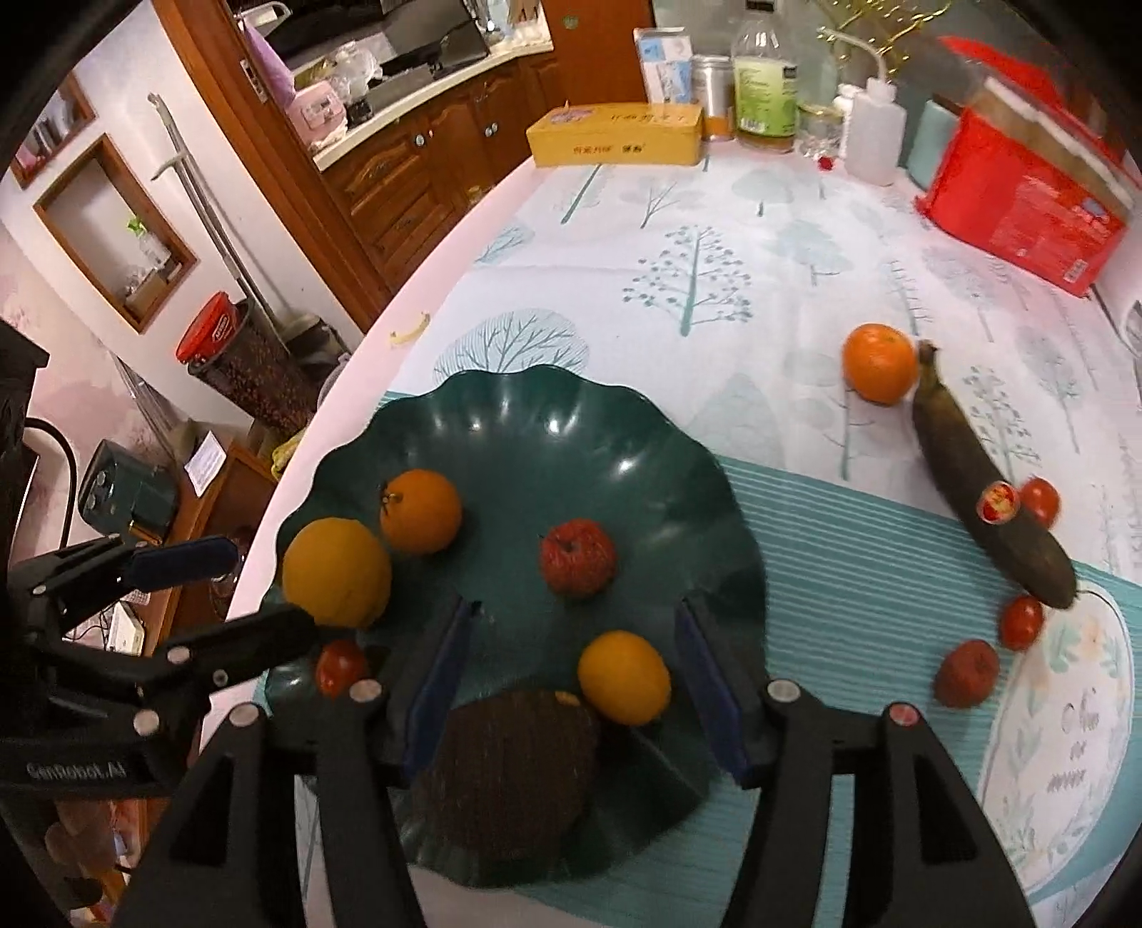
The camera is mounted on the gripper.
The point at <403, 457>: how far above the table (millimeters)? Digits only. 15
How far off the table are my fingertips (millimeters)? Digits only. 56
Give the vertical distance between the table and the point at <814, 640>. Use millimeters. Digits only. 0
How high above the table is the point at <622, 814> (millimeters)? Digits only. 19
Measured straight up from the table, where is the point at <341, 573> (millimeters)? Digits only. 43
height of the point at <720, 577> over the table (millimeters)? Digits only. 20
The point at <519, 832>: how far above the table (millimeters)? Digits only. 52
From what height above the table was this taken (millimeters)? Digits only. 187
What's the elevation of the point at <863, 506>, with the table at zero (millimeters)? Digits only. 0
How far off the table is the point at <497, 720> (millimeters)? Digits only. 49
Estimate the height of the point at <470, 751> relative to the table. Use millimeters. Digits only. 54
